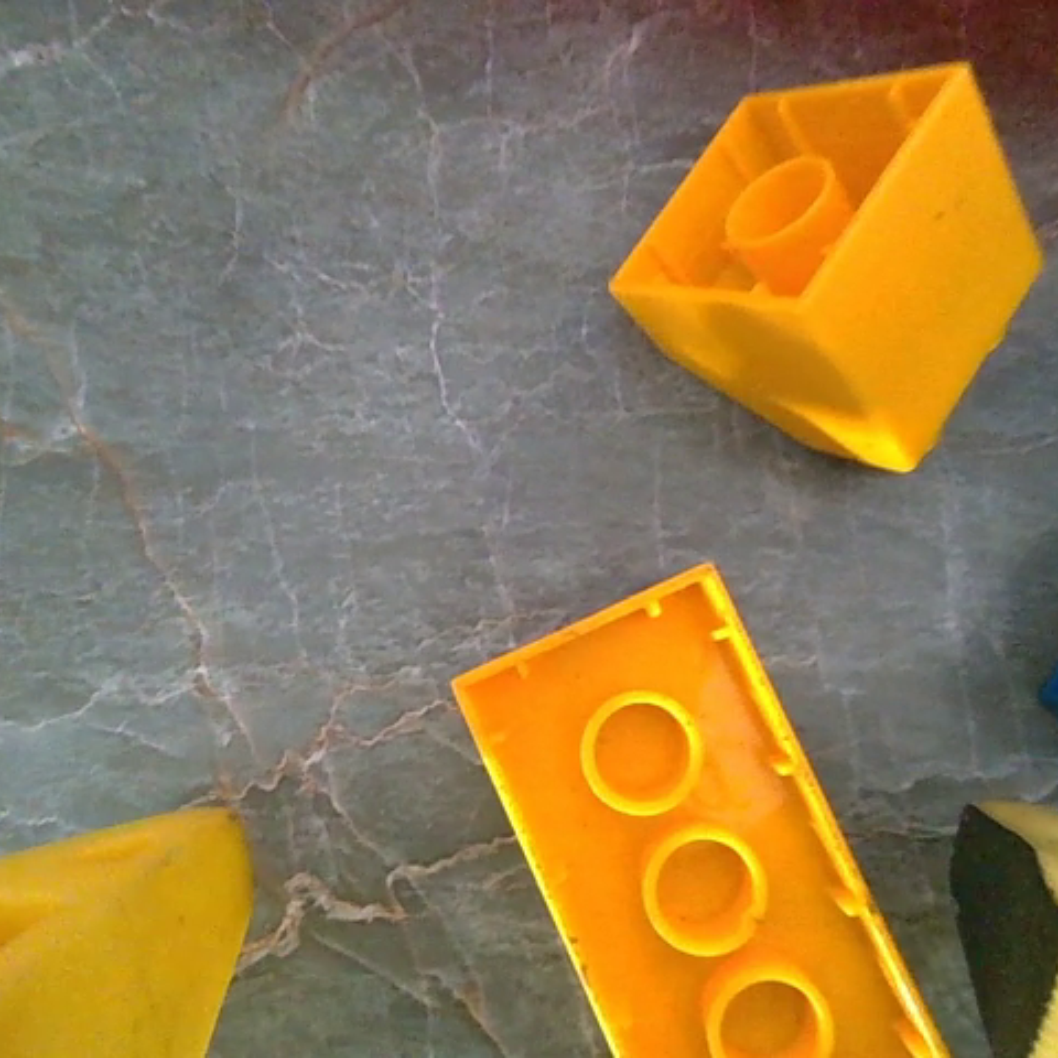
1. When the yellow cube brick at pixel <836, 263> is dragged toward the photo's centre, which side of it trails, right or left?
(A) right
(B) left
(A)
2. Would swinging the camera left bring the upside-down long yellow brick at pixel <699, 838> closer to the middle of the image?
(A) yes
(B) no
(B)
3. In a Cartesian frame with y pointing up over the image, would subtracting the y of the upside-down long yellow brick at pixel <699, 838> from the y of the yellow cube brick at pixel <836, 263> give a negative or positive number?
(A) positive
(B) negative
(A)
